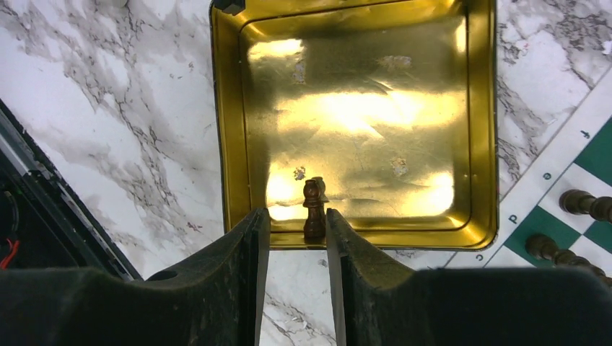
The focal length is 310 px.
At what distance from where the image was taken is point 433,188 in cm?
23.5

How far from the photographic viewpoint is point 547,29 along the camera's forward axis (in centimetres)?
21.3

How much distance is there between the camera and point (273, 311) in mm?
270

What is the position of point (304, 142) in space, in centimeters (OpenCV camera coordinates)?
(-0.3, -2.6, 24.8)

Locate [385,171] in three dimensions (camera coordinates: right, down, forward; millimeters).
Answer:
(59, -3, 239)

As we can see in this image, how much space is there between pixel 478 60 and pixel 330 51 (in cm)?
10.2

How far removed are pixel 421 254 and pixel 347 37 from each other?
0.175 m

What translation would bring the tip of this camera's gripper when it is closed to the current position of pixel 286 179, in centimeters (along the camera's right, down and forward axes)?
(-1.2, -1.5, 10.5)

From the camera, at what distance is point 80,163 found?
292mm

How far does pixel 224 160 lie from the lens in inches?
8.23

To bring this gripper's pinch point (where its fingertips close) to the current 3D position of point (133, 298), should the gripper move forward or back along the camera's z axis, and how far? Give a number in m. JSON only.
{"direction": "back", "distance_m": 0.108}

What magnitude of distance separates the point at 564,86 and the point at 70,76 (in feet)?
1.322

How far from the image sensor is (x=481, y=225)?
0.199 metres

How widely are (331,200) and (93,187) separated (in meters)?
0.224

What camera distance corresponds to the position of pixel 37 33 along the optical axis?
11.28 inches

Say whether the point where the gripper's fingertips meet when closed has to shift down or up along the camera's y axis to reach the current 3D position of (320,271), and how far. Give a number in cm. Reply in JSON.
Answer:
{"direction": "down", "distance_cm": 6.1}

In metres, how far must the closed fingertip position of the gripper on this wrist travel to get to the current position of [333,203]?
0.104

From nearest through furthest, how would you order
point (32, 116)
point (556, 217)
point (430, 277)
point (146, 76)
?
point (430, 277), point (556, 217), point (146, 76), point (32, 116)

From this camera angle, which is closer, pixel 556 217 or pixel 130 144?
pixel 556 217

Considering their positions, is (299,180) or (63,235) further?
(63,235)

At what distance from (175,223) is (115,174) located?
0.073 m

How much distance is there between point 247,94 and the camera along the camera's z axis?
0.252 meters

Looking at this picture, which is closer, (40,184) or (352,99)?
(352,99)

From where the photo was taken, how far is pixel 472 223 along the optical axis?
0.708ft

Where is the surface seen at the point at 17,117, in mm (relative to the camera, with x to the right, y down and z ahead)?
(-281, -55, 300)

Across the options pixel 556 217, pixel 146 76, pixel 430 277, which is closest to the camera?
pixel 430 277

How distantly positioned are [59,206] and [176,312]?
1.105 feet
